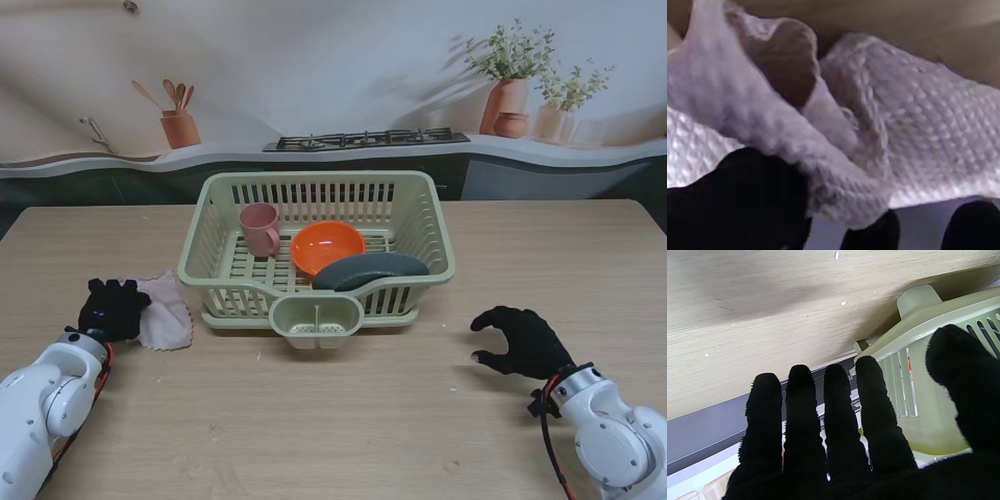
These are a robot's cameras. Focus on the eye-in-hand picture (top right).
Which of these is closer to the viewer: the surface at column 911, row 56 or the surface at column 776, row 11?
The surface at column 776, row 11, it seems.

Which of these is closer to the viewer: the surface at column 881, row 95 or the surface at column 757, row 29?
The surface at column 757, row 29, it seems.

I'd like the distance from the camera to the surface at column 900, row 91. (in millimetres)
The camera is 137 millimeters from the surface at column 900, row 91.

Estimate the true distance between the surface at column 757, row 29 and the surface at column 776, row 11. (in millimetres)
Looks like 8 millimeters.

